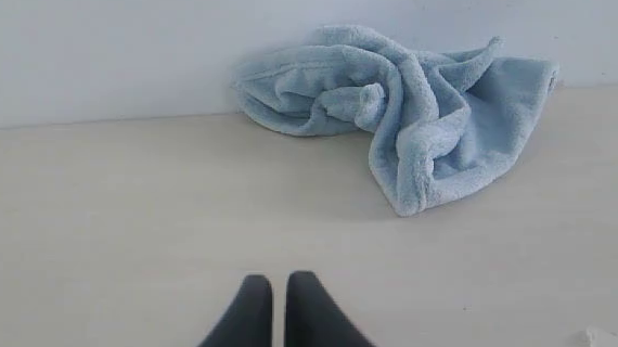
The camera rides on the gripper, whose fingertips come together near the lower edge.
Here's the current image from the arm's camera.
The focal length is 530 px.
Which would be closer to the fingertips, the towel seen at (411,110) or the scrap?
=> scrap
